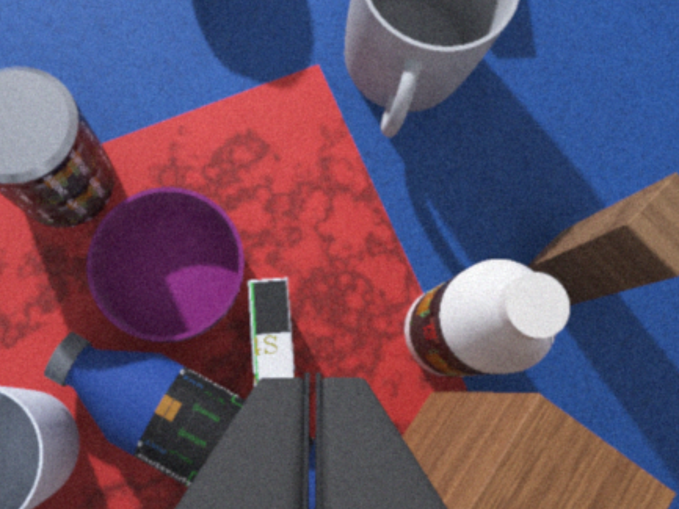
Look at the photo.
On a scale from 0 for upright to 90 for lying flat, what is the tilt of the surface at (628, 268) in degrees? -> 0 degrees
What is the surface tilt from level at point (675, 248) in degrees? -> 0 degrees
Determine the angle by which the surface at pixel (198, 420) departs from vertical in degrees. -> 75 degrees
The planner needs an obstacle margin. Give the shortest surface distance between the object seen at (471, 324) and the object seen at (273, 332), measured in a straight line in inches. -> 3 in
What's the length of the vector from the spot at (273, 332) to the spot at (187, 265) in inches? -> 4 in
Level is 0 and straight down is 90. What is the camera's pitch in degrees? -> 78 degrees
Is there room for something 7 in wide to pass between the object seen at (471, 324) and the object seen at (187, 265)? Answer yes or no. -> no
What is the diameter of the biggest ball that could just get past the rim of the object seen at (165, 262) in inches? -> 4 in
